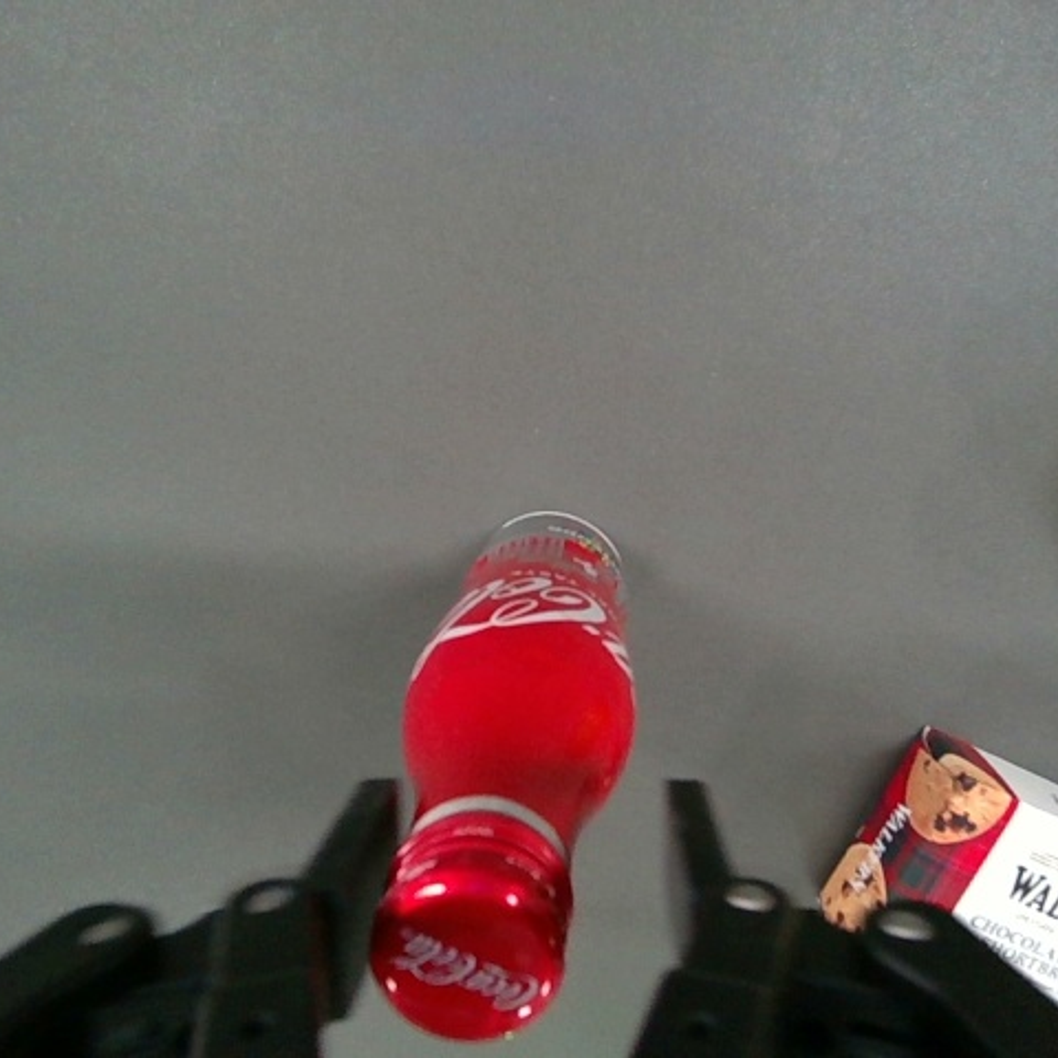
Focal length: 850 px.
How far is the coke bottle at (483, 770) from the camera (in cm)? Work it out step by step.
True span ≈ 4.2 cm
Opposite edges: (404, 746), (602, 806)
Span in the image = √((602 - 404)² + (806 - 746)²) = 207 px
Depth = focal length × true span / span in the image = 850 × 4.2 / 207 = 17.2 cm
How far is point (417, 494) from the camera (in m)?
0.29
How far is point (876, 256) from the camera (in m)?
0.27
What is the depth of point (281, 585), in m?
0.30
